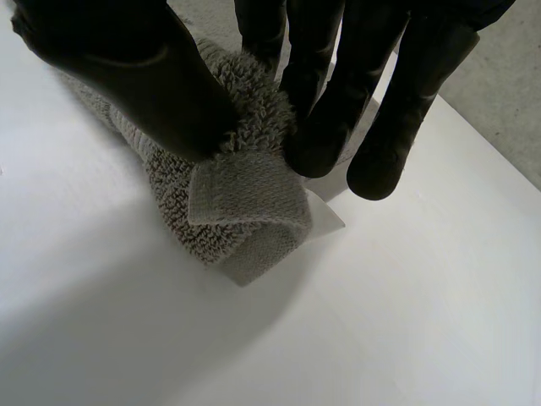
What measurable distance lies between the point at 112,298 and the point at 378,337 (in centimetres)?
14.5

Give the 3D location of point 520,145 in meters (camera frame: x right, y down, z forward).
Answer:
(0.421, -0.092, 0.549)

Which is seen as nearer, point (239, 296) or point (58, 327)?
point (58, 327)

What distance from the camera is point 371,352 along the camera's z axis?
0.18 meters

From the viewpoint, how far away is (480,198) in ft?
1.26

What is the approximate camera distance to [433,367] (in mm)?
199

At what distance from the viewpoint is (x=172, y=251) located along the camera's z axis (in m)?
0.16

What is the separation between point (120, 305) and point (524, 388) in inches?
10.57

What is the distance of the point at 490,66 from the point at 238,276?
1.941 ft

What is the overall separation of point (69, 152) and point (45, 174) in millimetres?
17

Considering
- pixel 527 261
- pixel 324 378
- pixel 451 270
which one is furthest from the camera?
pixel 527 261

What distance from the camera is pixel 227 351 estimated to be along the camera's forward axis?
14.5 centimetres

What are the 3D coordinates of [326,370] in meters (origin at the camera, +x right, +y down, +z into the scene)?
(0.029, 0.084, 0.163)

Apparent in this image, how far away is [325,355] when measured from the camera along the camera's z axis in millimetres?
167

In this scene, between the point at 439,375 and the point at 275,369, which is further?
the point at 439,375

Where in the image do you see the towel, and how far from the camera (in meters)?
(245,211), 0.113 meters

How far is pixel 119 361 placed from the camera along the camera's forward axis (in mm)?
125

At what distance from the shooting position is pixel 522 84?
52.1 cm
